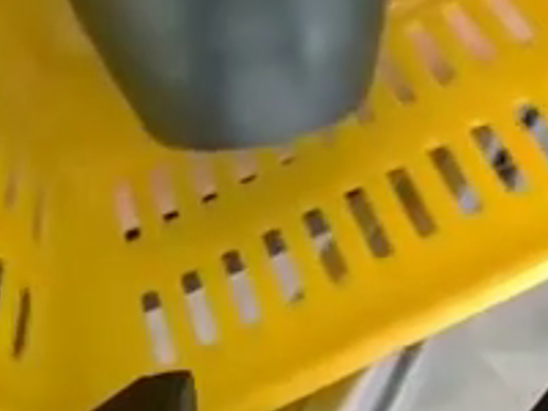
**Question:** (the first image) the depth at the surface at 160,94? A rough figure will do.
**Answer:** Around 4 inches.

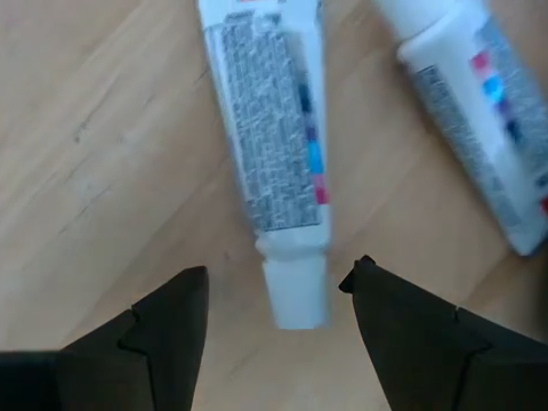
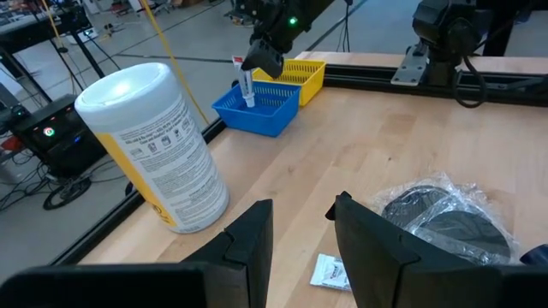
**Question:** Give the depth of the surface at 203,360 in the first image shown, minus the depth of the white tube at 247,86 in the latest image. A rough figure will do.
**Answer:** -16 inches.

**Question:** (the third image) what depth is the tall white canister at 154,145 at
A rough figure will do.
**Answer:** Around 12 inches.

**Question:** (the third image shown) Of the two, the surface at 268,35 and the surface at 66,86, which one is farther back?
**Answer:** The surface at 66,86.

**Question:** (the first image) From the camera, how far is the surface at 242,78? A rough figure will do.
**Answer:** Around 4 inches.

